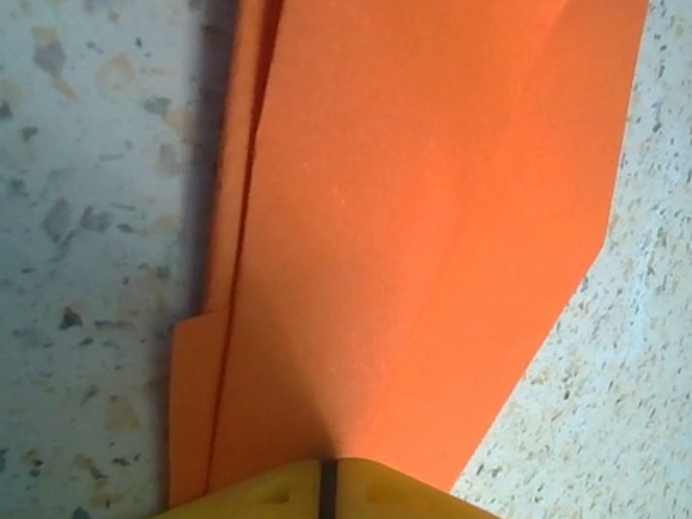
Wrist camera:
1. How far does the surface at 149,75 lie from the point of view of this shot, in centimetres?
6.1 cm, roughly.
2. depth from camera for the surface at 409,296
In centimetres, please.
Approximately 9.2 cm.
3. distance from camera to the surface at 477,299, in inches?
I'd estimate 4.3 in.
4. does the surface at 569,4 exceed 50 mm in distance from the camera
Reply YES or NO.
YES
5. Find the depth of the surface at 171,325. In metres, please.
The depth is 0.071 m.
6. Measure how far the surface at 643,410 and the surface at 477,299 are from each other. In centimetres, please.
Approximately 10.1 cm.
